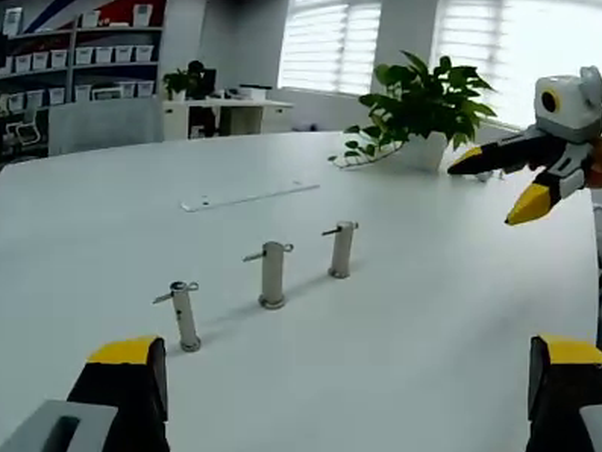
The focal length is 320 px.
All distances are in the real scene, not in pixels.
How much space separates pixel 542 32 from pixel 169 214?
2604 millimetres

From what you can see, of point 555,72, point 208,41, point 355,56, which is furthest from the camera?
point 208,41

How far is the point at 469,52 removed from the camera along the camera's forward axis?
2051 mm

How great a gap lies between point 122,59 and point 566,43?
17.365 ft

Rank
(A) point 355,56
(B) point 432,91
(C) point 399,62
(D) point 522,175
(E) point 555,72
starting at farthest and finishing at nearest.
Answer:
(A) point 355,56
(C) point 399,62
(E) point 555,72
(D) point 522,175
(B) point 432,91

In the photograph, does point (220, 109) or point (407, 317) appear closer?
point (407, 317)

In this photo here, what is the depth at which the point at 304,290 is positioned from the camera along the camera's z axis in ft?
1.105

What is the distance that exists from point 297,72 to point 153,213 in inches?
150.96

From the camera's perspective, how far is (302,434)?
182 millimetres

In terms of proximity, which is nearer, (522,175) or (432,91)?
(432,91)

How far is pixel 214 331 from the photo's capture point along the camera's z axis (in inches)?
10.53

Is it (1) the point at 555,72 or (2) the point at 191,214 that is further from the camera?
(1) the point at 555,72

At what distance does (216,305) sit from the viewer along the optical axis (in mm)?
301

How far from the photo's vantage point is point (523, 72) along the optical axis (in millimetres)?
1743

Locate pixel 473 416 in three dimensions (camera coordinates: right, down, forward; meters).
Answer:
(0.123, 0.148, 0.185)

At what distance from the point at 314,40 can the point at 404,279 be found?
3.868m

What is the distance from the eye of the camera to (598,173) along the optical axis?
0.223m

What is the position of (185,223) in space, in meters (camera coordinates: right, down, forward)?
(-0.172, -0.001, 0.456)

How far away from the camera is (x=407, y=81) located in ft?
2.717

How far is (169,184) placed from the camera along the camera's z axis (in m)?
0.607

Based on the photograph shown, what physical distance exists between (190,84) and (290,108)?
3.651ft

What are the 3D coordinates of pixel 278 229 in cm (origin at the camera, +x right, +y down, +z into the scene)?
(-3.3, 0.6, 46.7)

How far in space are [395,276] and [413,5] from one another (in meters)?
2.951
